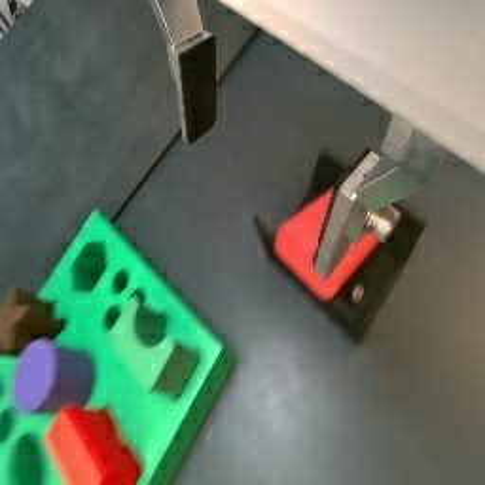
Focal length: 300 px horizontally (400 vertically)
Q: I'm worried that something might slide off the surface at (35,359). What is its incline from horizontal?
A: roughly 1°
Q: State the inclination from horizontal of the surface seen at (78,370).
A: roughly 89°
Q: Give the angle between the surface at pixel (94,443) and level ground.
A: roughly 89°
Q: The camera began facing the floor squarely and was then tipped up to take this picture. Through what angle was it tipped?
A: roughly 29°
